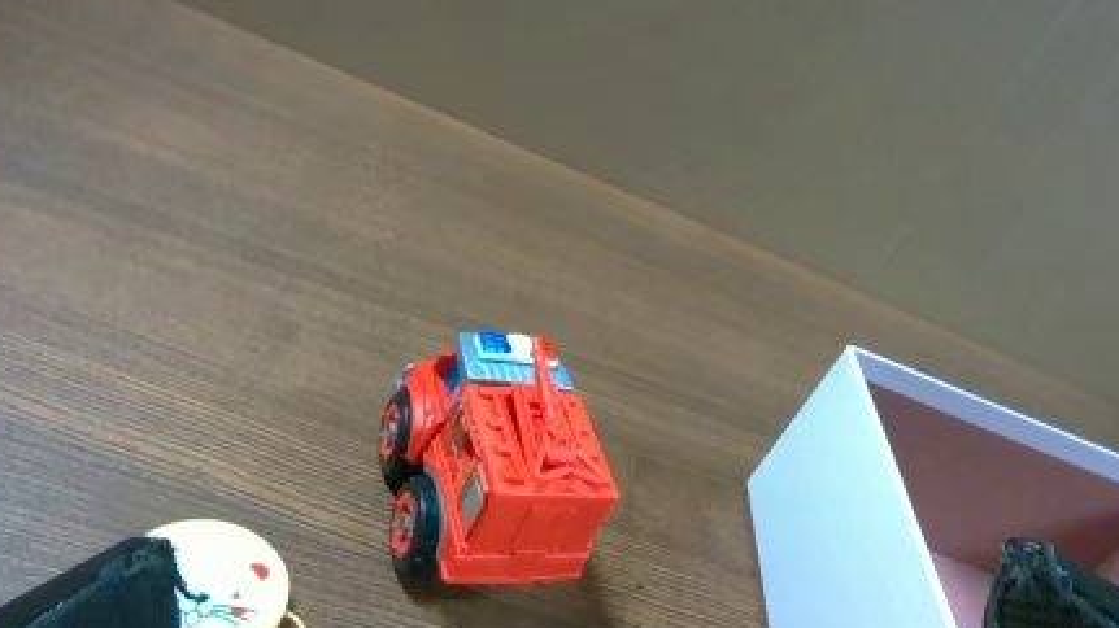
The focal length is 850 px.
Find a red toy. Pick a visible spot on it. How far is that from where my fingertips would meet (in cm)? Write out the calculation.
Where the fingertips would meet: pixel (582, 581), depth: about 9.5 cm
Red toy: pixel (491, 452), depth: about 26.0 cm
Ahead = object depth - fingertip depth = 26.0 - 9.5 = 16.5 cm
Right of the fingertips: about -2.9 cm
Down from the fingertips: about 1.9 cm
Straight-line distance = sqrt(ahead^2 + right^2 + down^2) = sqrt(16.5^2 + (-2.9)^2 + 1.9^2) = 16.9 cm
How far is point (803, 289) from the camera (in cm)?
62.4
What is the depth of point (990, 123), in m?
0.587
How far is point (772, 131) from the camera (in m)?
0.604
